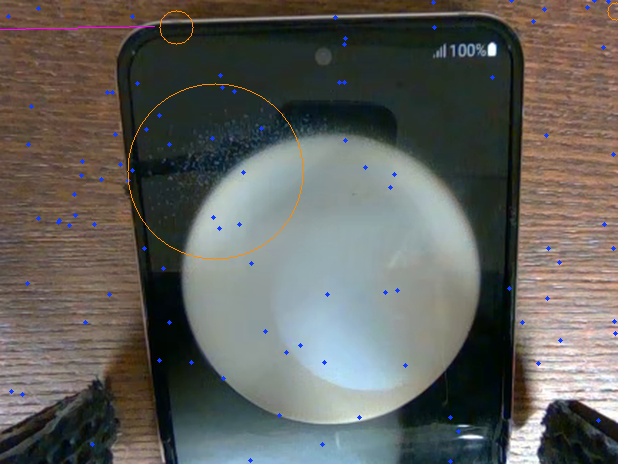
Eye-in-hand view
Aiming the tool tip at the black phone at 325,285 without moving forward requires 0.1 inches to the left and 1.1 inches up.
